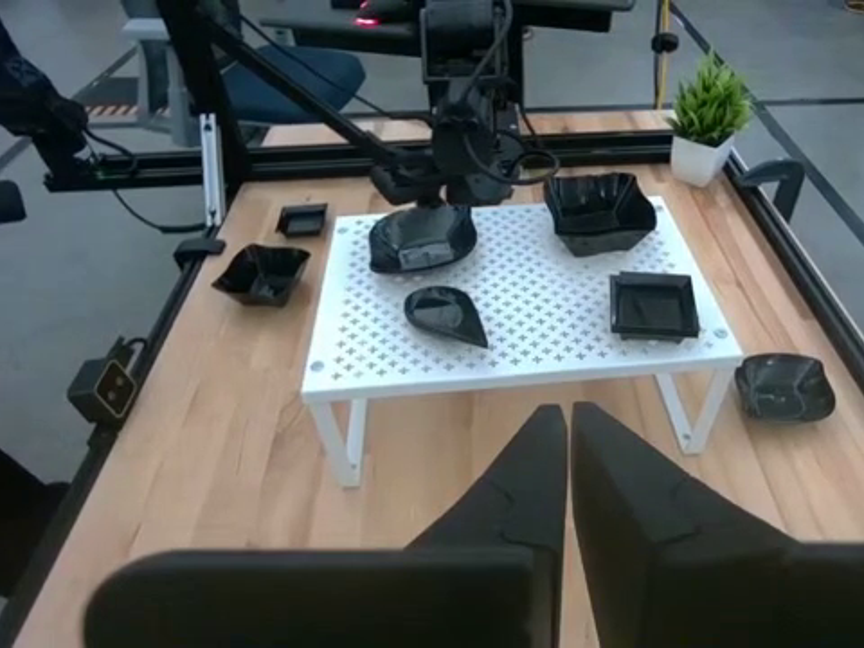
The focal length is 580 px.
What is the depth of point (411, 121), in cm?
97.8
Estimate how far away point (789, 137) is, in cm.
272.3
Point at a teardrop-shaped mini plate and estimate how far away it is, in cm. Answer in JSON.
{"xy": [440, 308], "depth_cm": 43.1}
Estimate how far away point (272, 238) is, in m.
0.754
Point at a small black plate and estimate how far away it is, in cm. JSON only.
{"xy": [652, 297], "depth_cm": 44.5}
